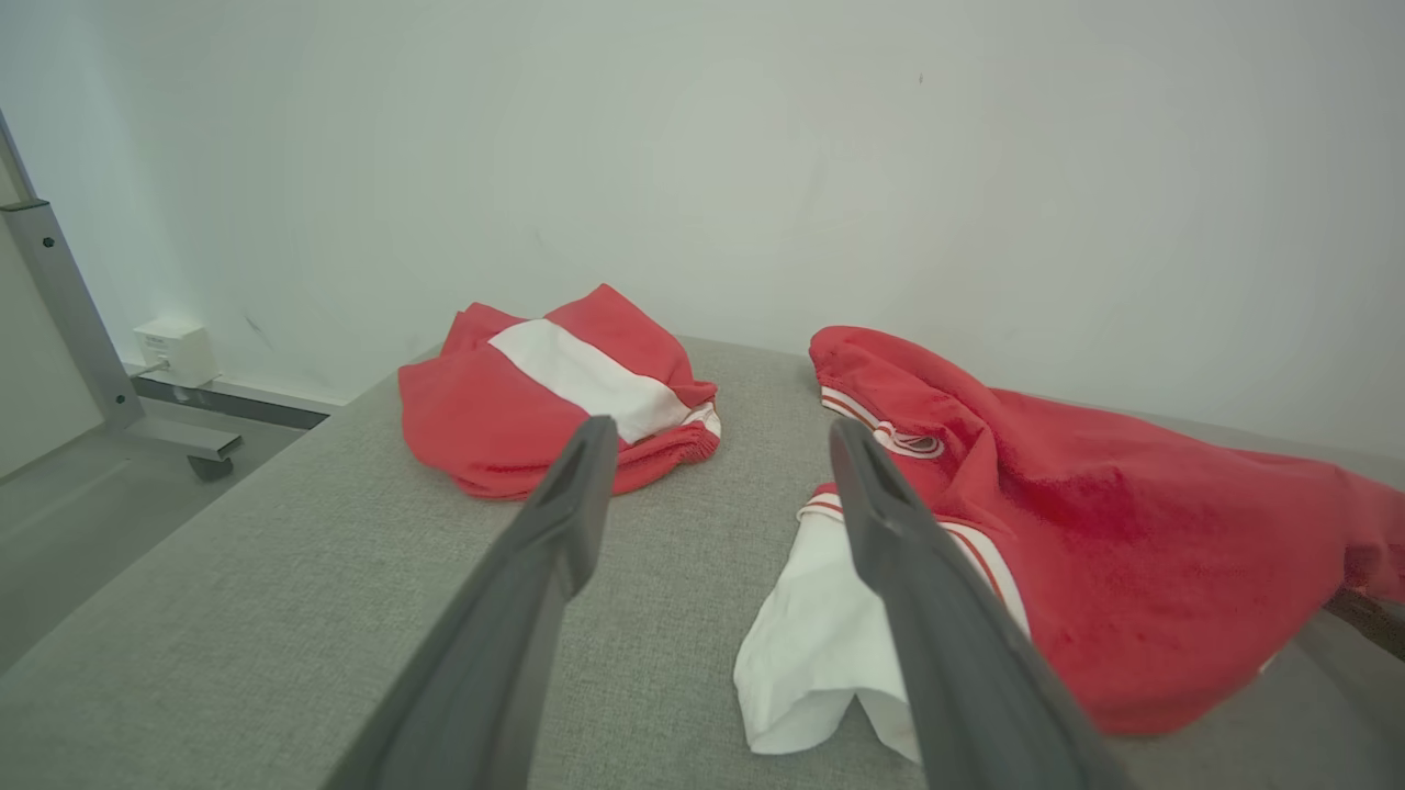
### Teleop here, how wide is the white box so I can set the jaws?
106 millimeters.

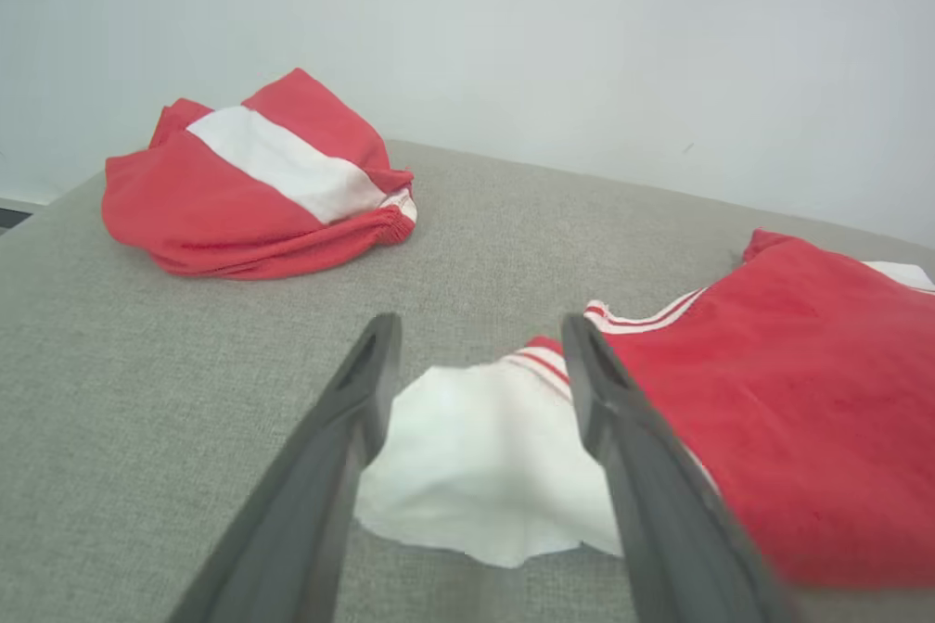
### Teleop here, how wide is the garment at x=261, y=194 so I can set the jaws?
170 millimeters.

